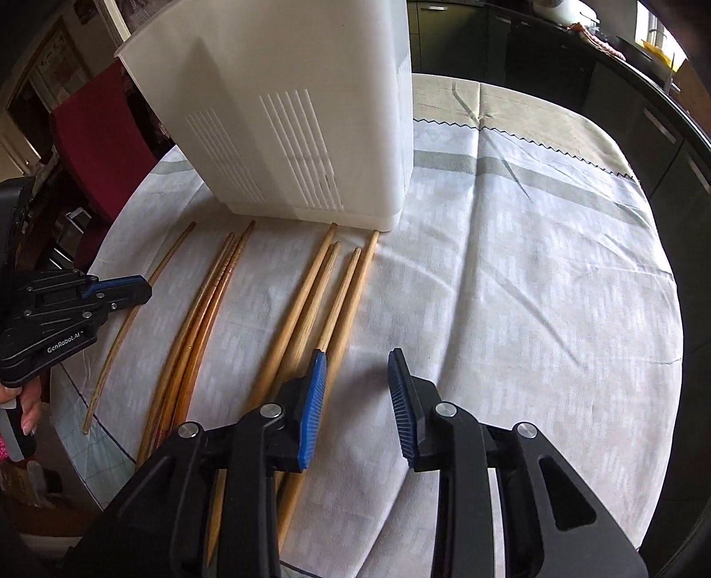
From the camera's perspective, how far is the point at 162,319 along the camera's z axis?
166 mm

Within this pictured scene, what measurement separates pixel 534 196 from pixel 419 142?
102 millimetres

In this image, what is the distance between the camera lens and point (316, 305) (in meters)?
0.147

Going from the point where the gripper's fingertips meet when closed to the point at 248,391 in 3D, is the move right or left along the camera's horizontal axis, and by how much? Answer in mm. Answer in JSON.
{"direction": "left", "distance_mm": 58}

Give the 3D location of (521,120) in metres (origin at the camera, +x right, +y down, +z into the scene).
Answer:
(0.175, -0.178, 0.200)

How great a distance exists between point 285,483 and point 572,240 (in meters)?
0.225

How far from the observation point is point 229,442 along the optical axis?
0.221 ft

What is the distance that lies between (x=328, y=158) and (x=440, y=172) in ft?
0.333

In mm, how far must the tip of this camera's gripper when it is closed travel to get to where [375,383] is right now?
12

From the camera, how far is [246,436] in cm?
6.5

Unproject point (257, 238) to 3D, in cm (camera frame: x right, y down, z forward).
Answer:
(-6.6, -3.8, 17.8)

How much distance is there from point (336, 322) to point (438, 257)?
0.067m

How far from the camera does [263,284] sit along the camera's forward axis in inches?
6.36

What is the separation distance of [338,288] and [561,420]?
0.472ft

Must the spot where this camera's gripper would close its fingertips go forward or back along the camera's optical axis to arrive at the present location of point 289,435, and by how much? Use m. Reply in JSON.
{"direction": "back", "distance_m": 0.057}

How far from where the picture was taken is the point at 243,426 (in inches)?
2.73

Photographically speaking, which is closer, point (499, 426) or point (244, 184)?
point (499, 426)

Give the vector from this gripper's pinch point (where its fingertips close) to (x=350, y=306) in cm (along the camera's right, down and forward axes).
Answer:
(-0.2, -3.0, 1.4)

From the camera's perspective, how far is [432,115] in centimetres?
21.4

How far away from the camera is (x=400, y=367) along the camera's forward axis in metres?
0.103

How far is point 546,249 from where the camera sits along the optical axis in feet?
0.457

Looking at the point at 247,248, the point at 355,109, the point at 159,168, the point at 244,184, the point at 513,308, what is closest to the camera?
the point at 355,109

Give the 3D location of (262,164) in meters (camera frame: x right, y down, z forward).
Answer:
(-0.048, -0.069, 0.129)

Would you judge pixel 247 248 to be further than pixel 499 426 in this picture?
Yes

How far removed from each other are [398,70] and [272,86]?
0.049m

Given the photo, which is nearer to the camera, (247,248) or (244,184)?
(244,184)

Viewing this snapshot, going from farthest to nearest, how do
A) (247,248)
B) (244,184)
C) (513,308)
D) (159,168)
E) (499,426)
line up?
(159,168) → (247,248) → (244,184) → (513,308) → (499,426)
